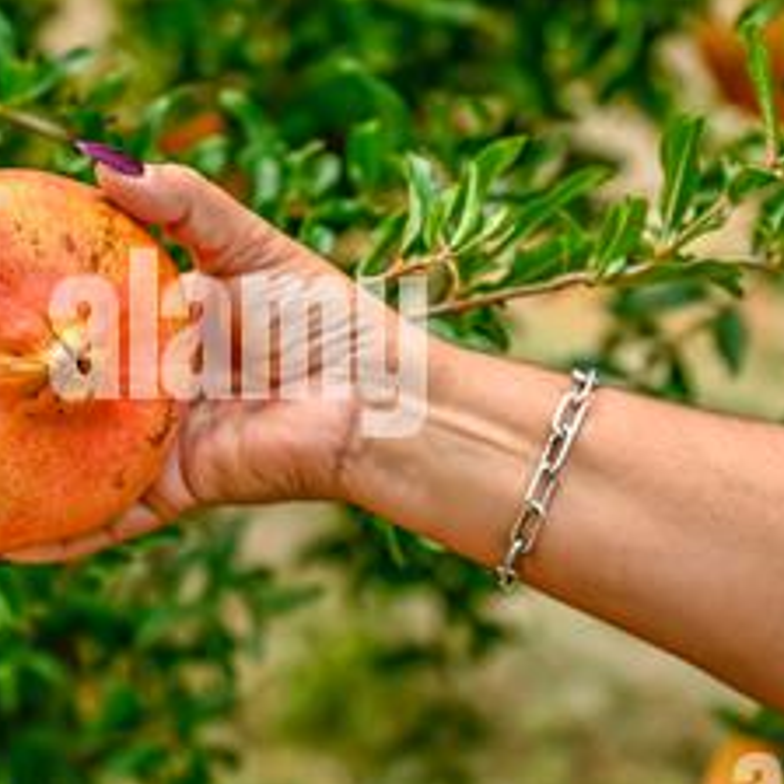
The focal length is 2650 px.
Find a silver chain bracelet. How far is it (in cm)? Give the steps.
Pixel: (547, 474)
Edge pixels: (502, 589), (589, 369)
Span in the image = √((589 − 502)² + (589 − 369)²) = 237 px
Real span ≈ 6.5 cm
Depth = focal length × real span / span in the image = 2650 × 6.5 / 237 = 72.7 cm
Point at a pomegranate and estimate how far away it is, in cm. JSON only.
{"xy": [5, 362], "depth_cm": 66.8}
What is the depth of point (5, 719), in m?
0.98
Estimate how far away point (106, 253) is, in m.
0.69
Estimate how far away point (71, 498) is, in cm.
69.3
